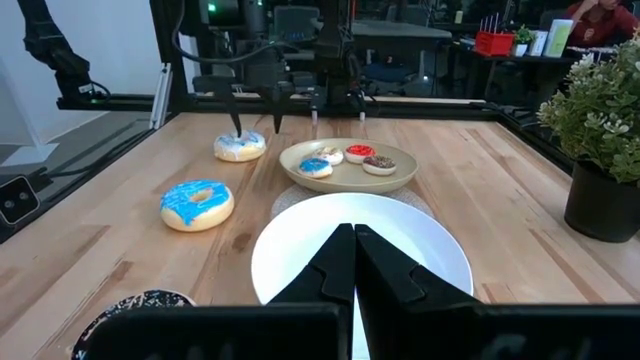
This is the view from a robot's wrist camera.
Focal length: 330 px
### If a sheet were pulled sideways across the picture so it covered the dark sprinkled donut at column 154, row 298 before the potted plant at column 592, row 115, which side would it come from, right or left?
left

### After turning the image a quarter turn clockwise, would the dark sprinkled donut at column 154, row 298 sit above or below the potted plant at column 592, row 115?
above

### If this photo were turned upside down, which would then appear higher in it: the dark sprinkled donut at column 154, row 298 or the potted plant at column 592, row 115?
the dark sprinkled donut

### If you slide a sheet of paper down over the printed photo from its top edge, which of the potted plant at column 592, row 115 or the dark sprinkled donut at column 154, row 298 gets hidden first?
the potted plant

